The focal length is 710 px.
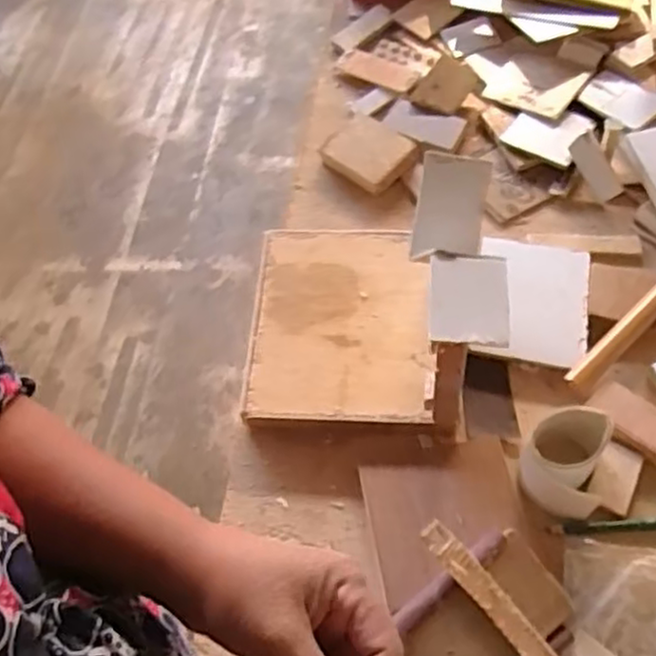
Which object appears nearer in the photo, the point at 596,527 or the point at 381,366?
the point at 596,527

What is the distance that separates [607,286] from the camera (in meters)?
0.561

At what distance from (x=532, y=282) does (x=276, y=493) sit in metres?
0.268

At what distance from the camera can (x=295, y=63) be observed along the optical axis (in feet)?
6.936

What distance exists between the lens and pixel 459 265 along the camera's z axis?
1.295 ft

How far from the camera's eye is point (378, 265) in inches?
22.76

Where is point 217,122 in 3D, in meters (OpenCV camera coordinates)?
(-0.307, -0.575, 1.982)

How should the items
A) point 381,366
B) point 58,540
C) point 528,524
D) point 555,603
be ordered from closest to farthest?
1. point 58,540
2. point 555,603
3. point 528,524
4. point 381,366

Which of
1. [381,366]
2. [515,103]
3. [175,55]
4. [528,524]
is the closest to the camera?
[528,524]

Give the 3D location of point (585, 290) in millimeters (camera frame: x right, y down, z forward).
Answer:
(208, -30, 564)

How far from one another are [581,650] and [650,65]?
0.553 m

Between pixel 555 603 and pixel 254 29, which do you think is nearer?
pixel 555 603

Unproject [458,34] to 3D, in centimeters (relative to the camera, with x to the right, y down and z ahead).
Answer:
(13.9, -31.4, 74.6)

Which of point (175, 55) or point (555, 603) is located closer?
point (555, 603)

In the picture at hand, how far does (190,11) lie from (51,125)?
2.039 ft

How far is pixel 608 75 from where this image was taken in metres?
0.677

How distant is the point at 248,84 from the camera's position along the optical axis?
6.859 ft

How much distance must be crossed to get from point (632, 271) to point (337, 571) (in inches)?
14.67

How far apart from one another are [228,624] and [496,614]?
0.173 meters

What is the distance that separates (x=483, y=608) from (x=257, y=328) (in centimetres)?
25.9

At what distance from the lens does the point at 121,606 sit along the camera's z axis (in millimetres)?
378

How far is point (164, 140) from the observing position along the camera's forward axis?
199.4 centimetres

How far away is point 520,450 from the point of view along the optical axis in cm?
50.6
